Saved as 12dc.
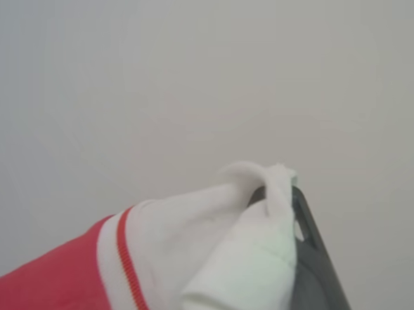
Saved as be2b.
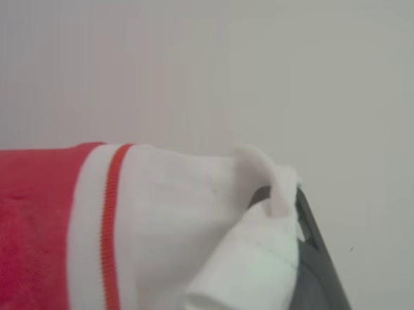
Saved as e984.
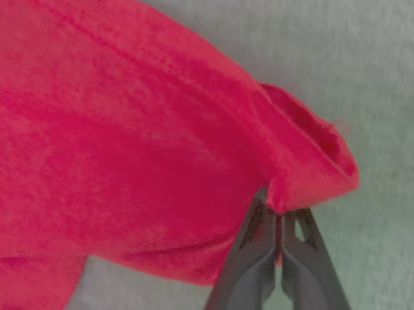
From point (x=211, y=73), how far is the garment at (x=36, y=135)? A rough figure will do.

Roughly 6 centimeters.

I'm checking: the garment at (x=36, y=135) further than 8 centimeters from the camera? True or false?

True.

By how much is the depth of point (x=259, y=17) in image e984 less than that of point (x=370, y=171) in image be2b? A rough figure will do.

13 centimeters.

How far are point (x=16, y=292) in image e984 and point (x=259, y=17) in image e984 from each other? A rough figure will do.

Roughly 13 centimeters.

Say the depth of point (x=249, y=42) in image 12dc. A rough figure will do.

Roughly 40 centimeters.

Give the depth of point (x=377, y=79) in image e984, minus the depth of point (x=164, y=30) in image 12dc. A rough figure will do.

-31 centimeters.

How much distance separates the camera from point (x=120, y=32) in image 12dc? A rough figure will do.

Roughly 44 centimeters.

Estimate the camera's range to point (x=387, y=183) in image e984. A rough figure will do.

Roughly 11 centimeters.

